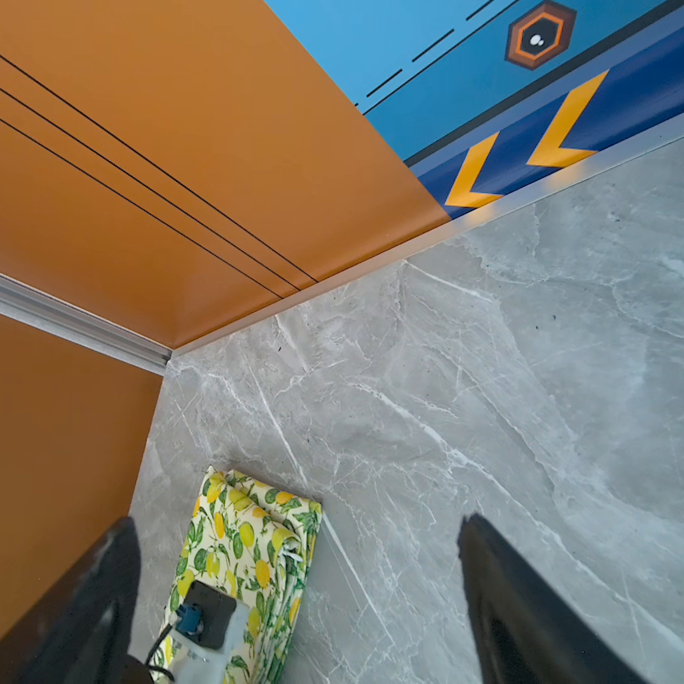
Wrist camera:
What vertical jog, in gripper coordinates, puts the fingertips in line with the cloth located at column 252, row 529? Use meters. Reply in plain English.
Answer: In gripper coordinates, the vertical correction needed to align with the cloth located at column 252, row 529 is 0.292 meters down.
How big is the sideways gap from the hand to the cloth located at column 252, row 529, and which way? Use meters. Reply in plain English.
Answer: I need to move sideways to line up with the cloth located at column 252, row 529, and the move is 0.050 meters left.
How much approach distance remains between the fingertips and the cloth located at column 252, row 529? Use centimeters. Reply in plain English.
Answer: The approach depth from the fingertips to the cloth located at column 252, row 529 is about 21.9 centimeters.
